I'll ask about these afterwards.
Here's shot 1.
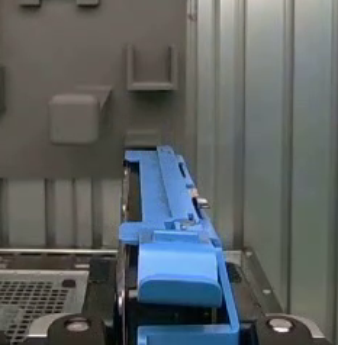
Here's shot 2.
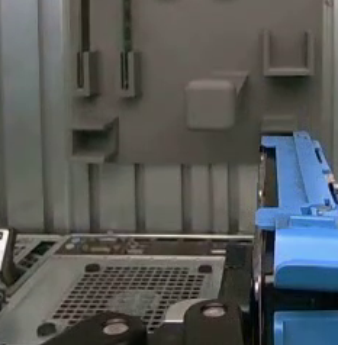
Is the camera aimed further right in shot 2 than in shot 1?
No.
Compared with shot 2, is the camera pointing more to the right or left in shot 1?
Right.
